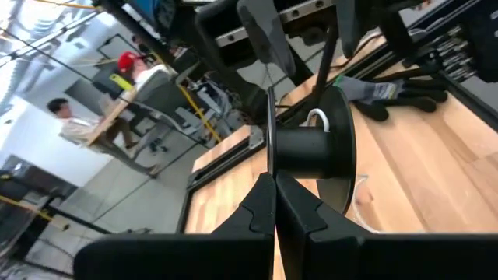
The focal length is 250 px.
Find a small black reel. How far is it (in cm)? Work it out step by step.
Location: (313, 152)
Edges: (267, 149), (355, 149)
Apparent size = 355 - 267 = 88 px
Actual size ≈ 4.3 cm
Distance = focal length × actual size / apparent size = 250 × 4.3 / 88 = 12.2 cm
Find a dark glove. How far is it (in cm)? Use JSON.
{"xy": [393, 90], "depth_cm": 49.4}
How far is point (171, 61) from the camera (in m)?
1.017
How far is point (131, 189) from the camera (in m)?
3.882
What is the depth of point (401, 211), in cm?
36.5
